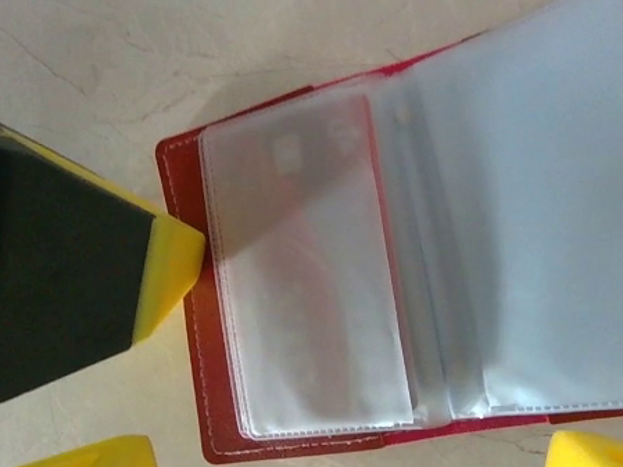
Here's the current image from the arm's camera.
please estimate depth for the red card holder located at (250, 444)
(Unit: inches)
about 6.3 inches
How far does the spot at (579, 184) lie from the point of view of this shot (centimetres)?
about 12.4 centimetres
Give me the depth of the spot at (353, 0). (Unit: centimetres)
about 16.4 centimetres
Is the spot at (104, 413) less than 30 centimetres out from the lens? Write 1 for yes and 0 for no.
1
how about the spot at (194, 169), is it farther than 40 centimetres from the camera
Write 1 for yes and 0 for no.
0
